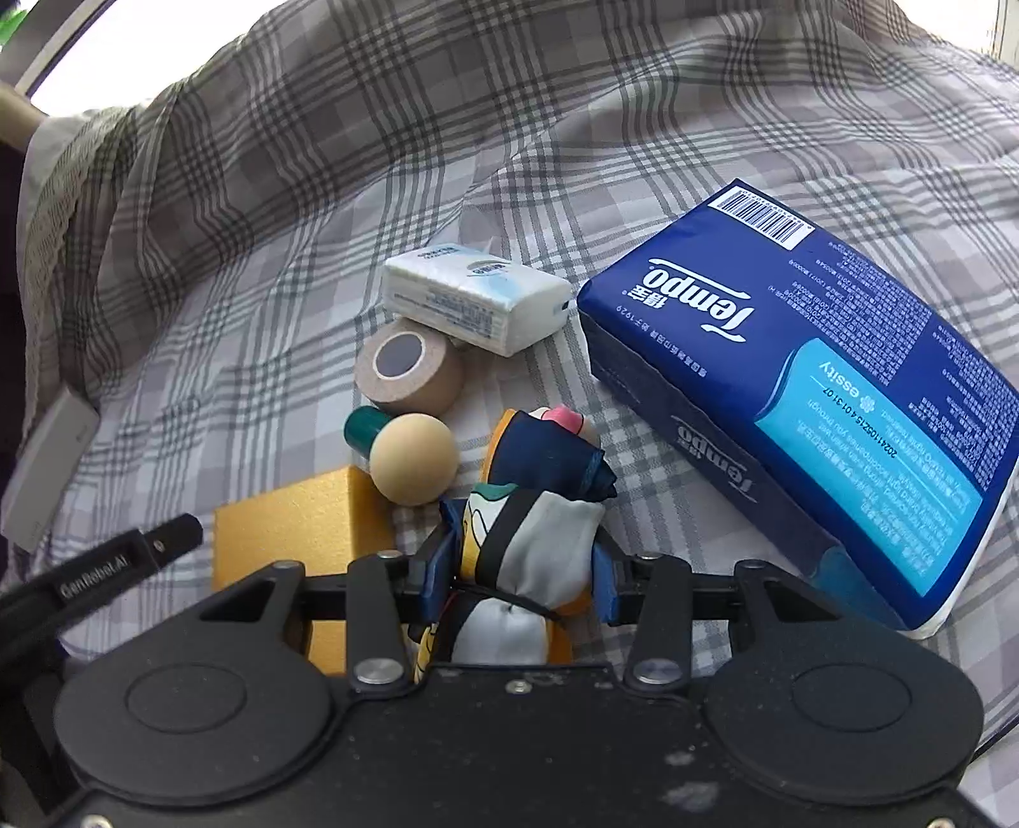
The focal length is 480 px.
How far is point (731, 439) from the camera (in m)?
0.132
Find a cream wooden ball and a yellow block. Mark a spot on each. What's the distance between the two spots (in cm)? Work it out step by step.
Cream wooden ball: at (414, 459), depth: about 18.0 cm
Yellow block: at (286, 528), depth: about 17.9 cm
Gap in the image plane: about 6.5 cm
Depth gap = 18.0 - 17.9 = 0.1 cm
Straight-line distance = sqrt(gap in the image plane^2 + depth gap^2) = sqrt(6.5^2 + 0.1^2) = 6.5 cm
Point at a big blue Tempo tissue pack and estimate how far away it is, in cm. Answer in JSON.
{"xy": [821, 388], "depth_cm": 12.0}
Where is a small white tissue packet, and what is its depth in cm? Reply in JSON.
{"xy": [474, 295], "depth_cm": 18.9}
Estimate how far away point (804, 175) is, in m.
0.236
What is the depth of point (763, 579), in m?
0.079
